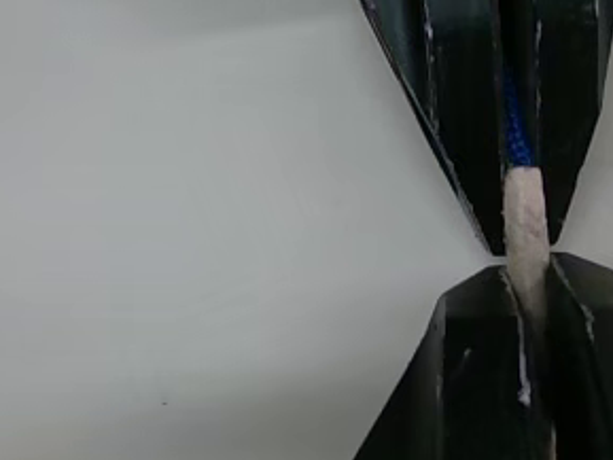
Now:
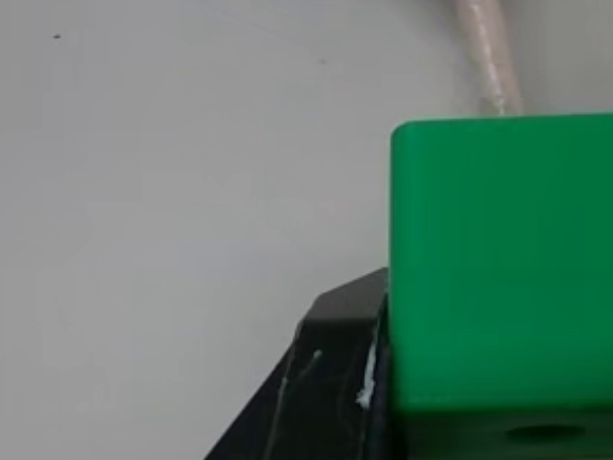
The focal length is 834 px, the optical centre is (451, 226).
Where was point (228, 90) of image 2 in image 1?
out of view
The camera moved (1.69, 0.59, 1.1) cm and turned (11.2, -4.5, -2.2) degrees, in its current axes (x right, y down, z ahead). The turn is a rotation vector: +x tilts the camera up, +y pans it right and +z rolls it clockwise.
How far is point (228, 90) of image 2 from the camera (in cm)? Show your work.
In image 1: out of view, so can't triangulate
Depth by eye ≈ 11.9 cm
